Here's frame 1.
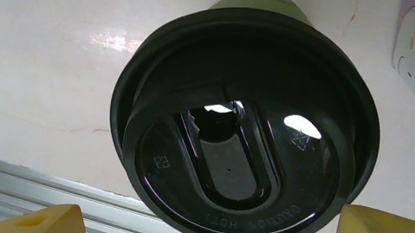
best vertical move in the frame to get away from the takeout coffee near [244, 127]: down
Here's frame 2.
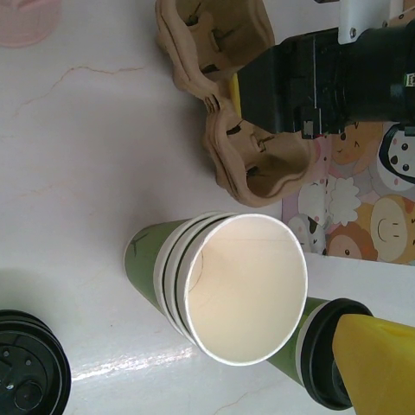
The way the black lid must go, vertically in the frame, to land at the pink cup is up.
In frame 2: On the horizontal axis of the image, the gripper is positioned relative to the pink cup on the right.
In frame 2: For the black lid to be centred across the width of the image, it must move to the right.
